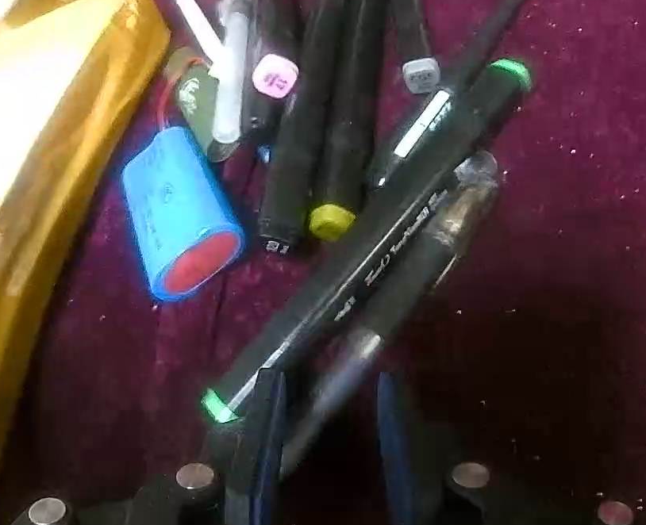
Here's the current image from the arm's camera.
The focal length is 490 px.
**What's the distance to the dark pen @ (403, 280) from the camera position in inches?**
5.1 inches

**How much distance separates the camera from point (106, 57) in inches?**
7.7 inches

**Work out how far point (215, 61) is from the camera's viewpoint. Answer in inches.**
7.5 inches

**Which is closest to the camera between point (277, 51) and the green-capped marker @ (371, 240)?**
the green-capped marker @ (371, 240)

**Point (425, 470): more than 1.4 inches from the lens or not?**
yes

